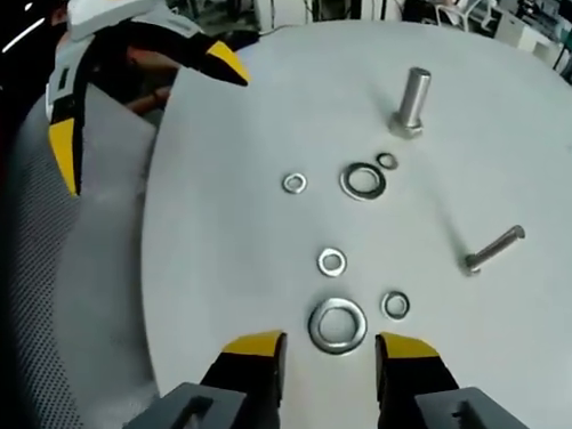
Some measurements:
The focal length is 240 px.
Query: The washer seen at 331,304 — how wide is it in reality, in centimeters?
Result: 3.4 centimeters
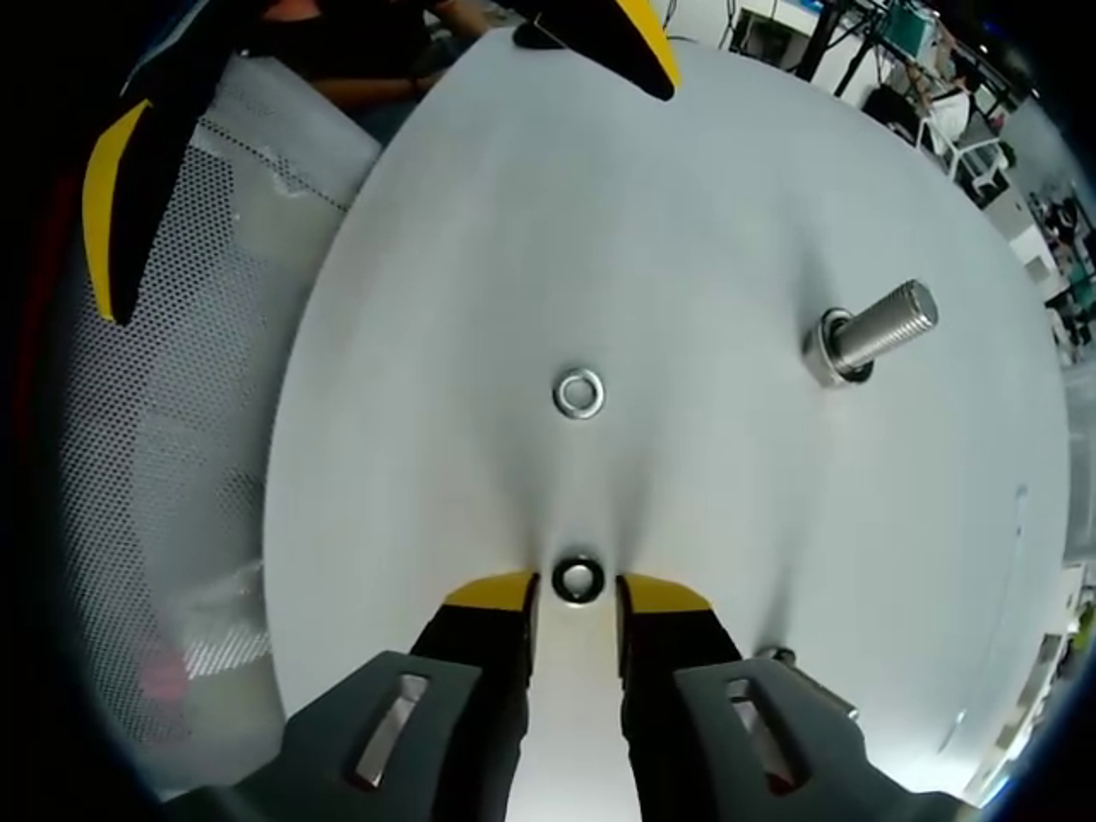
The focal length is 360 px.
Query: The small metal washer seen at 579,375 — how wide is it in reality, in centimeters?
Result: 1.8 centimeters
